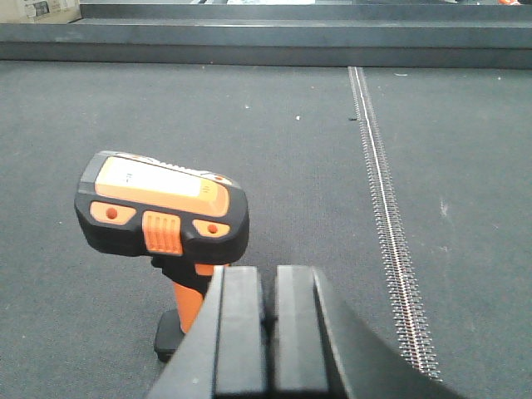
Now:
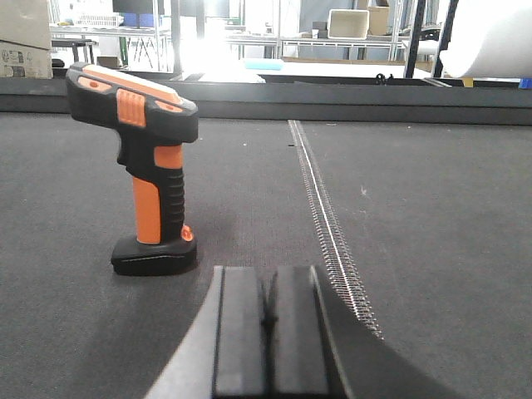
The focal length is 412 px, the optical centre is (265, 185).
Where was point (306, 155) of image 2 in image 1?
[371, 139]
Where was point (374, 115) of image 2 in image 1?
[455, 60]
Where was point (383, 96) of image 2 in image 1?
[470, 37]
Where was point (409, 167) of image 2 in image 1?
[500, 160]
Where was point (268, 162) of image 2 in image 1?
[325, 151]
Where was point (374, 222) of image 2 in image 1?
[458, 271]
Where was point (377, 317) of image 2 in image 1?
out of view
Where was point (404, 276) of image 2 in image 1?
[497, 380]
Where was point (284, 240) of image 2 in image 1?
[349, 304]
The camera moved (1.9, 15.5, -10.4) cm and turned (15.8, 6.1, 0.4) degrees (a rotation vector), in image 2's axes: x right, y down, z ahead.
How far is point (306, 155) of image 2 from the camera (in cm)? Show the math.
Match in image 1: (371, 139)
Lens distortion: small
With the camera's turn undone = (371, 139) rotated by (-15.8, -6.1, -0.4) degrees = (326, 253)
Parallax in y = 253 - 155 = 98 px
Pixels from centre = 253 - 185 = 68 px
Depth = (focal length × move down - pixels from centre × move ahead) / parallax = (412 × 15.5 - 68 × (-10.4)) / 98 = (6386 - (-707.2)) / 98 = 7093.2 / 98 = 72.4 cm
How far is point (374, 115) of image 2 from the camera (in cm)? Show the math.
Match in image 1: (455, 60)
Lens distortion: small
With the camera's turn undone = (455, 60) rotated by (-15.8, -6.1, -0.4) degrees = (397, 179)
Parallax in y = 179 - 115 = 64 px
Pixels from centre = 179 - 185 = -6 px
Depth = (focal length × move down - pixels from centre × move ahead) / parallax = (412 × 15.5 - (-6) × (-10.4)) / 64 = (6386 - 62.4) / 64 = 6323.6 / 64 = 98.8 cm
